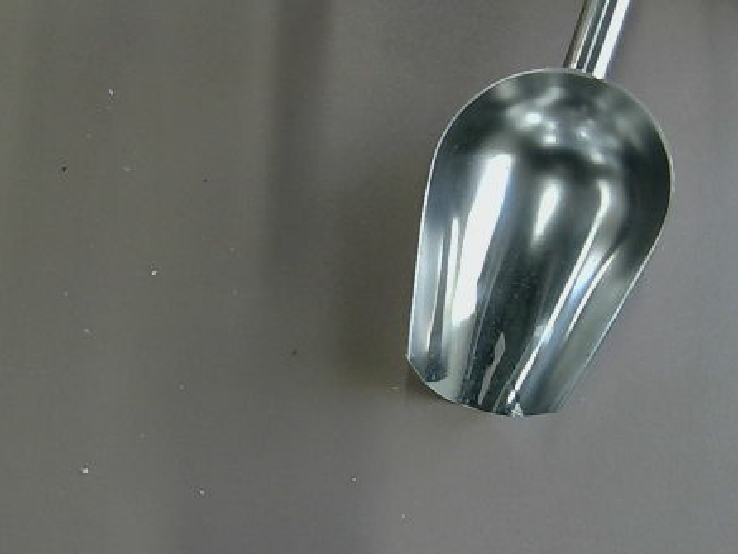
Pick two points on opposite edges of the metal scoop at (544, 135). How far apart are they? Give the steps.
Real size: about 8.7 cm
Opposite edges: (457, 114), (670, 167)
Size in the image = sqrt((670 - 457)^2 + (167 - 114)^2) = 219 px
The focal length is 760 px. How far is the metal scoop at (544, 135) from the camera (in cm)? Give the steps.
Distance from the camera = focal length * real size / size in the image = 760 * 8.7 / 219 = 30.2 cm
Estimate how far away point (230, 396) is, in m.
0.349
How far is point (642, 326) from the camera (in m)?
0.339
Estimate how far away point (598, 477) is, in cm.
33.3
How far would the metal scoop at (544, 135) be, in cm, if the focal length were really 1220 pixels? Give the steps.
Distance from the camera = focal length * real size / size in the image = 1220 * 8.7 / 219 = 48.5 cm
